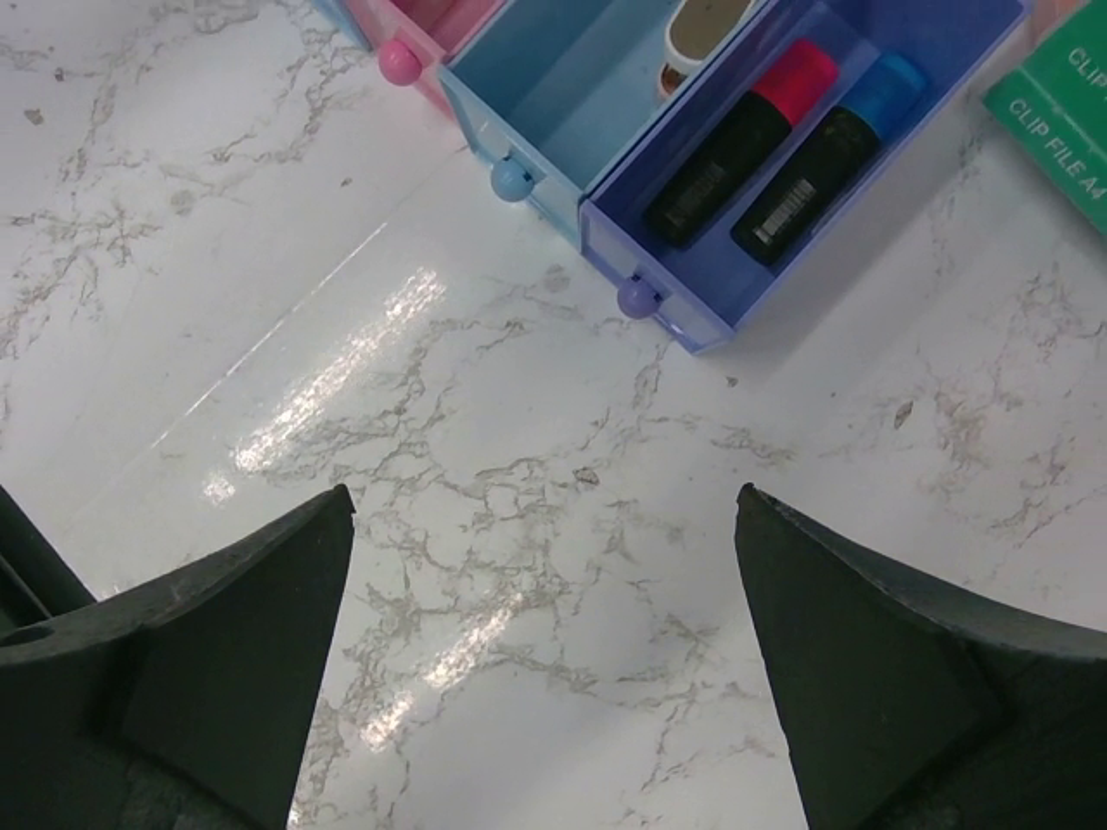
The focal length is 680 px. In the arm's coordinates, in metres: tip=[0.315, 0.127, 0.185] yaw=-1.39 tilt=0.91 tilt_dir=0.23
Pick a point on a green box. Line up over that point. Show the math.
Green box: pixel (1050, 102)
Going straight down, the gripper lands at: (564, 476)
Error right in the picture ≈ 0.196 m
Error up in the picture ≈ 0.151 m
Picture right, in the arm's axes = (cos(yaw), sin(yaw)) = (cos(-1.39), sin(-1.39)) = (0.180, -0.984)
Picture up, in the arm's axes = (-sin(yaw), cos(yaw)) = (0.984, 0.180)
Move = error right · picture right + error up · picture up = 0.196 · (0.180, -0.984) + 0.151 · (0.984, 0.180) = (0.184, -0.166) m
Goal = tip + move = (0.315, 0.127) + (0.184, -0.166) = (0.499, -0.039) m
Distance to move = √(0.184² + (-0.166)²) = 0.248 m
Lined up to begin with (within 0.02 m)? 0.248 ≥ 0.02, so no
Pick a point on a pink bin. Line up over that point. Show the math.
Pink bin: pixel (417, 35)
Going straight down, the gripper lands at: (564, 476)
Error right in the picture ≈ -0.052 m
Error up in the picture ≈ 0.169 m
Picture right, in the arm's axes = (cos(yaw), sin(yaw)) = (cos(-1.39), sin(-1.39)) = (0.180, -0.984)
Picture up, in the arm's axes = (-sin(yaw), cos(yaw)) = (0.984, 0.180)
Move = error right · picture right + error up · picture up = -0.052 · (0.180, -0.984) + 0.169 · (0.984, 0.180) = (0.157, 0.082) m
Goal = tip + move = (0.315, 0.127) + (0.157, 0.082) = (0.472, 0.209) m
Distance to move = √(0.157² + 0.082²) = 0.177 m
Lined up to begin with (within 0.02 m)? 0.177 ≥ 0.02, so no
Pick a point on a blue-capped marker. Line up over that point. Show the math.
Blue-capped marker: pixel (883, 99)
Going straight down, the gripper lands at: (564, 476)
Error right in the picture ≈ 0.144 m
Error up in the picture ≈ 0.169 m
Picture right, in the arm's axes = (cos(yaw), sin(yaw)) = (cos(-1.39), sin(-1.39)) = (0.180, -0.984)
Picture up, in the arm's axes = (-sin(yaw), cos(yaw)) = (0.984, 0.180)
Move = error right · picture right + error up · picture up = 0.144 · (0.180, -0.984) + 0.169 · (0.984, 0.180) = (0.192, -0.111) m
Goal = tip + move = (0.315, 0.127) + (0.192, -0.111) = (0.507, 0.016) m
Distance to move = √(0.192² + (-0.111)²) = 0.222 m
Lined up to begin with (within 0.02 m)? 0.222 ≥ 0.02, so no
